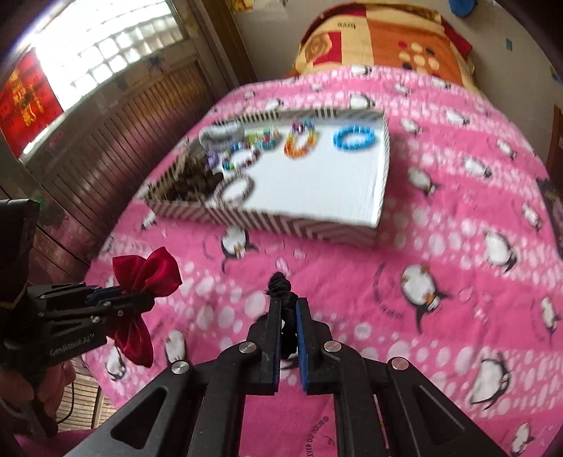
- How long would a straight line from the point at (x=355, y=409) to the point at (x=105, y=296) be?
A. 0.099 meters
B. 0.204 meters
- B.
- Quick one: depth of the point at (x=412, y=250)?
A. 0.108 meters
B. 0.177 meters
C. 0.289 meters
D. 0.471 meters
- B.
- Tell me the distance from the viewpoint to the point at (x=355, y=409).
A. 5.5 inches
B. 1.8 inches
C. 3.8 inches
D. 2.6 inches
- B.
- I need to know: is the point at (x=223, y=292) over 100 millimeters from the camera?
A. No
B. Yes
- B.
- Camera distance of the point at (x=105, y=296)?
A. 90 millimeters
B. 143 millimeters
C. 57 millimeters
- B.
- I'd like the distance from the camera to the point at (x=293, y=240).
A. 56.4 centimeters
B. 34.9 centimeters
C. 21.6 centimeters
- C.
